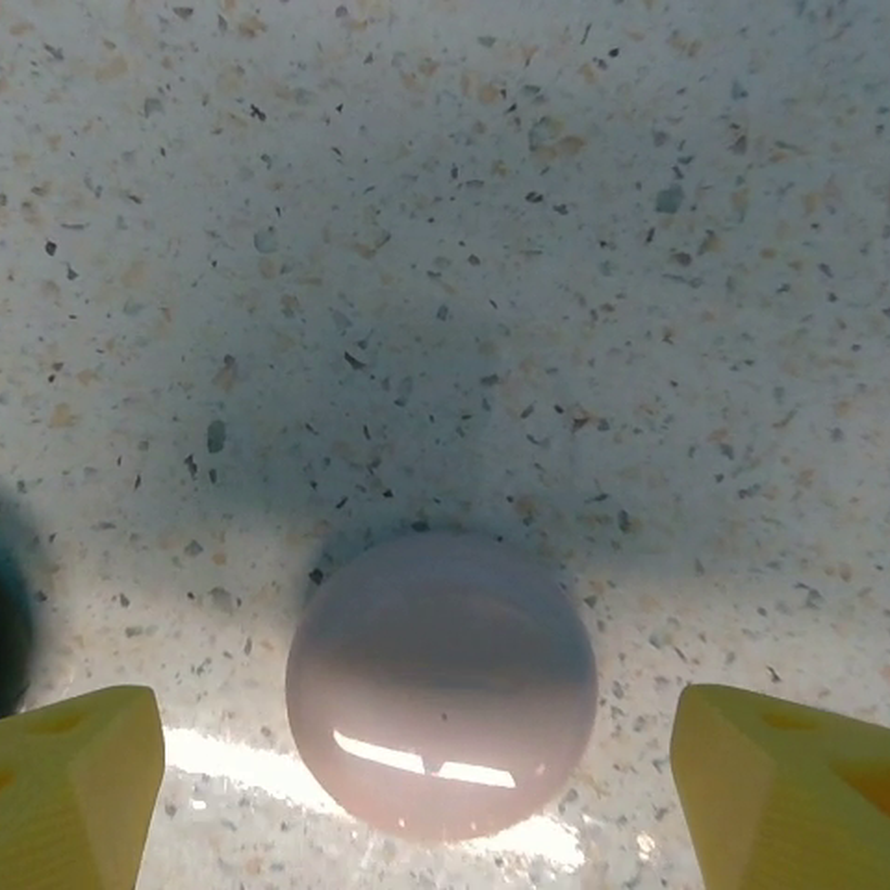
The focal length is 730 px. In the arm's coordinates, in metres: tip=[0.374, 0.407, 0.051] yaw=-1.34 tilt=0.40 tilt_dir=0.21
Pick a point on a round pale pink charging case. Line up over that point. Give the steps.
Round pale pink charging case: pixel (442, 666)
Where the gripper would land: (414, 679)
Offset right in the picture ≈ 0.005 m
Offset up in the picture ≈ 0.002 m
Picture right, in the arm's axes = (cos(yaw), sin(yaw)) = (cos(-1.34), sin(-1.34)) = (0.229, -0.973)
Picture up, in the arm's axes = (-sin(yaw), cos(yaw)) = (0.973, 0.229)
Move = offset right * picture right + offset up * picture up = 0.005 * (0.229, -0.973) + 0.002 * (0.973, 0.229) = (0.003, -0.004) m
Goal = tip + move = (0.374, 0.407) + (0.003, -0.004) = (0.377, 0.403) m
Distance to move = sqrt(0.003^2 + (-0.004)^2) = 0.005 m
Lined up before the move (within 0.02 m)? 0.005 < 0.02, so yes
